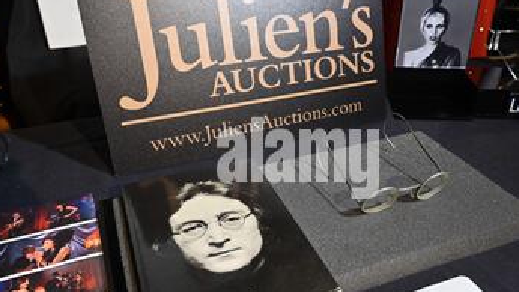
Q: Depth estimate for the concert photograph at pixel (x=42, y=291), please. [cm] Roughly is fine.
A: 71 cm
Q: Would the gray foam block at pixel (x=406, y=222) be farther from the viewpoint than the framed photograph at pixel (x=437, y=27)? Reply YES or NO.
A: NO
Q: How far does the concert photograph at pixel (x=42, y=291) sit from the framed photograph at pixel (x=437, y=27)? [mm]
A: 709 mm
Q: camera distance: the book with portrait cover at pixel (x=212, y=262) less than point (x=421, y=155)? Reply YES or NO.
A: YES
